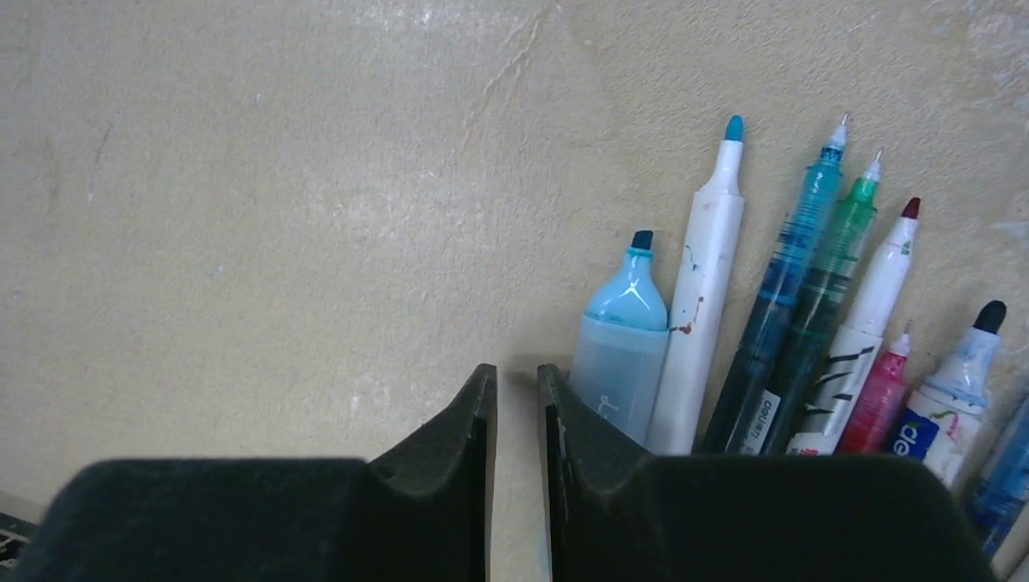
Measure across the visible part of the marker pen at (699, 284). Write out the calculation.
Real size ≈ 1.2 cm
Opposite edges: (677, 280), (726, 290)
Size in pixels = √((726 - 677)² + (290 - 280)²) = 50 px
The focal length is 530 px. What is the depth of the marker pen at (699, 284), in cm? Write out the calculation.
Depth = focal length × real size / size in pixels = 530 × 1.2 / 50 = 12.7 cm
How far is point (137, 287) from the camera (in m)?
0.184
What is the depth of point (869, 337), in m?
0.128
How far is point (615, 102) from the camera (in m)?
0.142
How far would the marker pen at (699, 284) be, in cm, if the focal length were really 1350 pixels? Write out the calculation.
Depth = focal length × real size / size in pixels = 1350 × 1.2 / 50 = 32.4 cm
